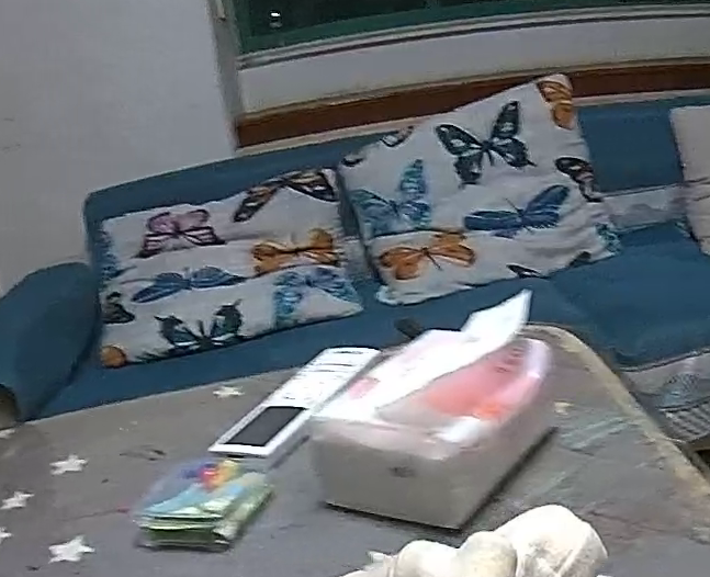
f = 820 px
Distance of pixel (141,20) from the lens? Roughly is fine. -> 7 ft
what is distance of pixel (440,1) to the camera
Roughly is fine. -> 9 ft
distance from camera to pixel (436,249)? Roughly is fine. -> 6 ft
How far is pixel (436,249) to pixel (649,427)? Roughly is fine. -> 5 ft
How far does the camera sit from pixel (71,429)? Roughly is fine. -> 2 ft
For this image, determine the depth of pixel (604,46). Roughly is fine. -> 8 ft
